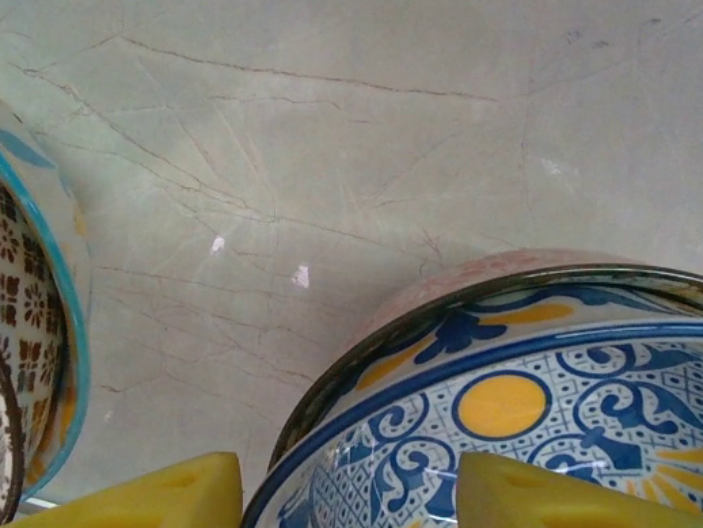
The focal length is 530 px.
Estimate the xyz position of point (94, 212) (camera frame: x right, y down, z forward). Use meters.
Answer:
(-0.069, -0.014, 0.143)

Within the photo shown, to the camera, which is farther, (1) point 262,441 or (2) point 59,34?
(1) point 262,441

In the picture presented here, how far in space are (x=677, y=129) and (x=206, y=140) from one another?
0.12 metres

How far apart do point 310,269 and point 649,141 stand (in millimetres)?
91

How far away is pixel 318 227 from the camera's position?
142 mm

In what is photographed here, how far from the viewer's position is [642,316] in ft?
0.26

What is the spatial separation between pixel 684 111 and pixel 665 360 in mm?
59

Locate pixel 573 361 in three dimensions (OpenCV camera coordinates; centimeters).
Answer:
(5.4, 2.4, 12.8)

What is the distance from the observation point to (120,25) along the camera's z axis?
12.4cm

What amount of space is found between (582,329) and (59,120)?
129 millimetres

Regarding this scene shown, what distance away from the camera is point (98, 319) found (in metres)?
0.16

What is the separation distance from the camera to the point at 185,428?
0.17m

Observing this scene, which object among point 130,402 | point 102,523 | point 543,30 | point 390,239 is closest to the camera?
point 102,523

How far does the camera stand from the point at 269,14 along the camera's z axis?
12.2 cm

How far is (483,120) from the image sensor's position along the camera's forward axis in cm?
13.0

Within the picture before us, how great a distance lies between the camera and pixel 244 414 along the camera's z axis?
0.17 metres

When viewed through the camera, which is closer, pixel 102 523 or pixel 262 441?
pixel 102 523

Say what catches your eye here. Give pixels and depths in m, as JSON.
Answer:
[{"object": "blue-and-yellow bowl", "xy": [529, 413], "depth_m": 0.136}, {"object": "table", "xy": [394, 155], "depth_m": 0.134}]
